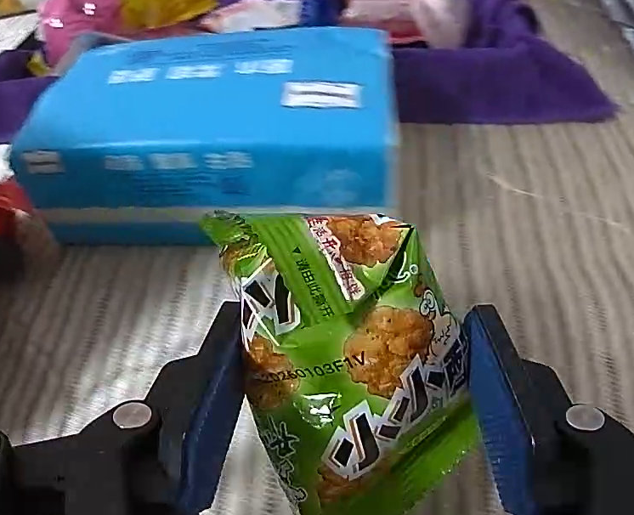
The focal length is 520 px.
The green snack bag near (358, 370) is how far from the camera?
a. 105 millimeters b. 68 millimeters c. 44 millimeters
a
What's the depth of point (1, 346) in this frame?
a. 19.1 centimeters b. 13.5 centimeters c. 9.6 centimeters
a
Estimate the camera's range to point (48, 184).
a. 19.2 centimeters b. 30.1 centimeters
a
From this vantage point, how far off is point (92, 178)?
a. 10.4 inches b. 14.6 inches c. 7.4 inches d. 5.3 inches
c
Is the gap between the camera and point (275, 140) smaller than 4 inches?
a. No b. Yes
a
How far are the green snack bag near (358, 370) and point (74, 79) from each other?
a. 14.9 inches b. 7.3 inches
b
